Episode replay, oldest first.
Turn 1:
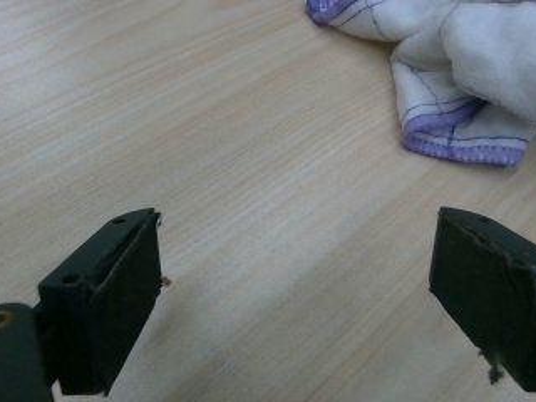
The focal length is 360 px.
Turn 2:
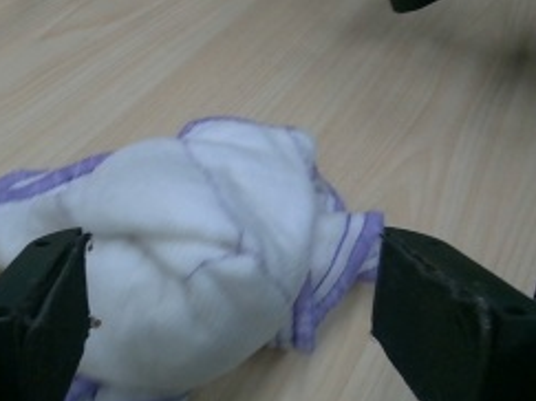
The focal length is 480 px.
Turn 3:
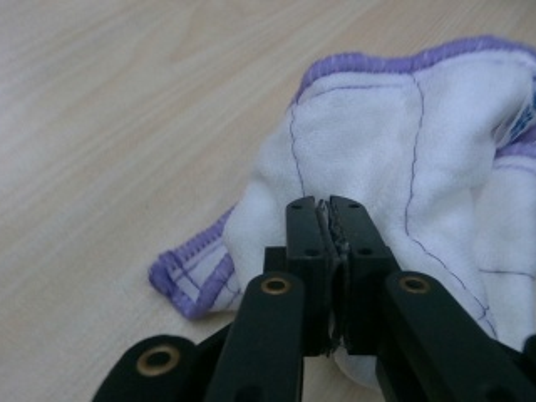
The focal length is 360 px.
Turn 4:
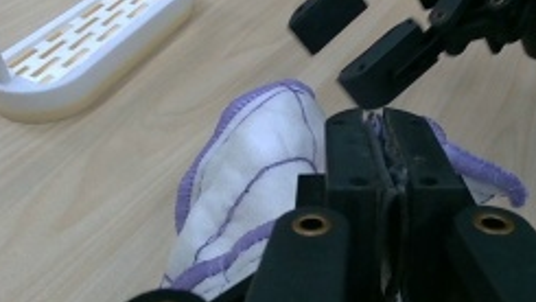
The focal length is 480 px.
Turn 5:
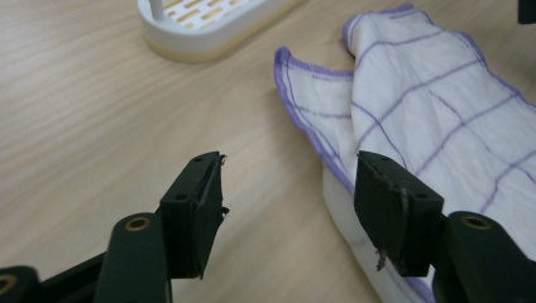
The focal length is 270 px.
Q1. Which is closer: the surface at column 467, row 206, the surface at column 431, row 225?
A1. The closer one is the surface at column 431, row 225.

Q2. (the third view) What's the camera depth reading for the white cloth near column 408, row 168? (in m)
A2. Close to 0.115 meters.

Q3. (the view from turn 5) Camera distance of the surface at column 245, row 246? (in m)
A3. Maybe 0.139 meters.

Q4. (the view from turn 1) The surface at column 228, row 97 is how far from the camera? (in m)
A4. It's 0.156 meters away.

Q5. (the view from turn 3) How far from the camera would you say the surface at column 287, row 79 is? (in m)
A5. About 0.194 meters from the camera.

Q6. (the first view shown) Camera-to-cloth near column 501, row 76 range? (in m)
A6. Roughly 0.138 meters from the viewpoint.

